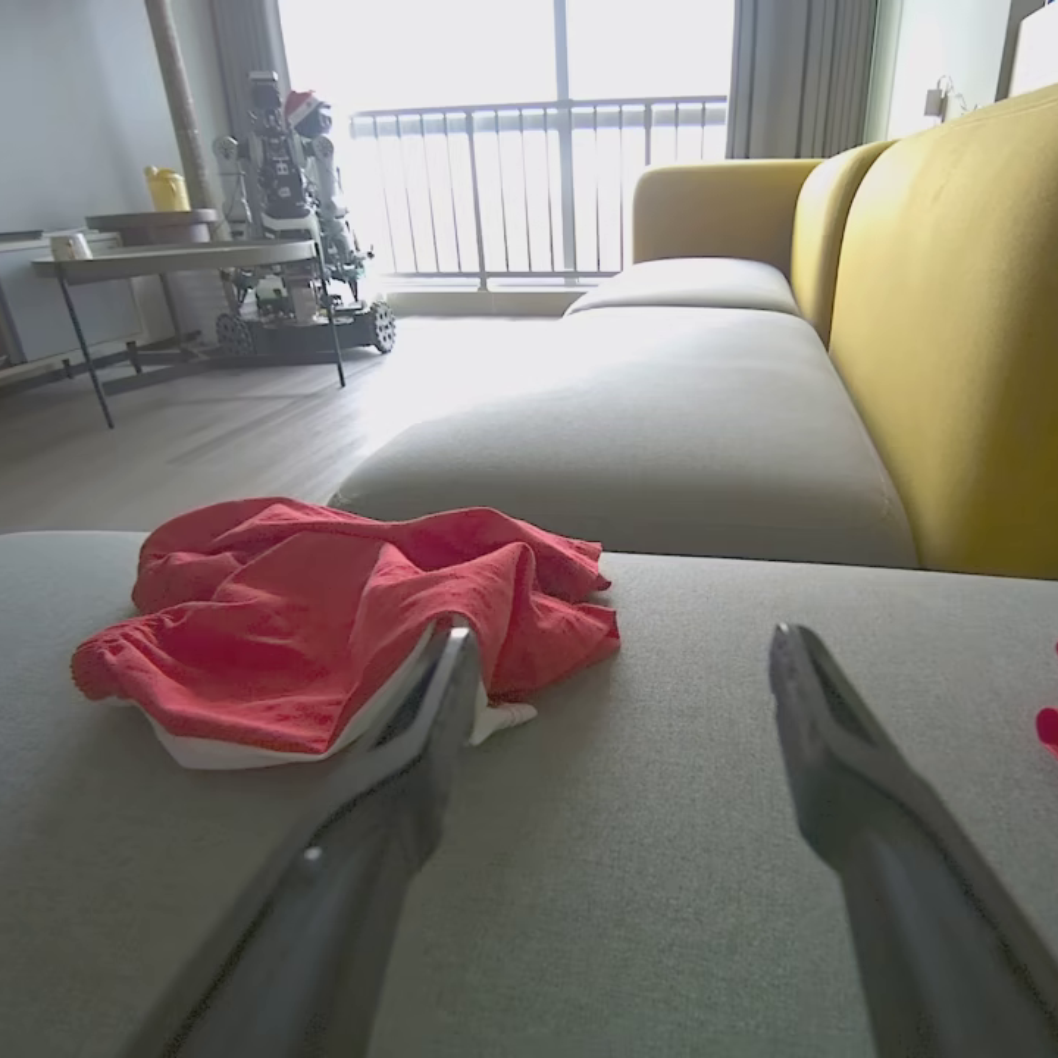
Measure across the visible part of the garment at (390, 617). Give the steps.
True span ≈ 22.9 cm
Opposite edges: (76, 651), (587, 596)
Apparent span = √((587 − 76)² + (651 − 596)²) = 514 px
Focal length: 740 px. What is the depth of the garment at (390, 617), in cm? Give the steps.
Depth = focal length × true span ÷ apparent span = 740 × 22.9 ÷ 514 = 33.0 cm
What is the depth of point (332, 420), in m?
2.055
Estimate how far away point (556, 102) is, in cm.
330.5
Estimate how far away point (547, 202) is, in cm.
348.8
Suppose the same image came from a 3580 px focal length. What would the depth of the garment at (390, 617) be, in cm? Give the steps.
Depth = focal length × true span ÷ apparent span = 3580 × 22.9 ÷ 514 = 159.5 cm
